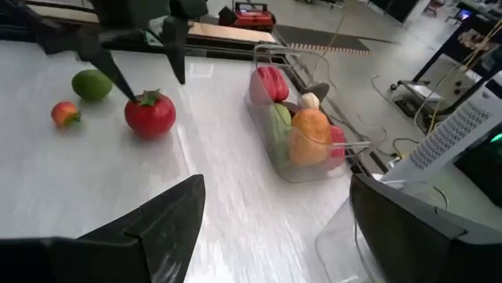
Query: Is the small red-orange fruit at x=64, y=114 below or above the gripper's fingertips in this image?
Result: above
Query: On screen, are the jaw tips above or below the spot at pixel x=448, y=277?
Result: above
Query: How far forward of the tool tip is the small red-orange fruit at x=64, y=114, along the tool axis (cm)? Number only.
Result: 24.4
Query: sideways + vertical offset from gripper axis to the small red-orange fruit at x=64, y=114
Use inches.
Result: 10.8 to the left, 1.1 down
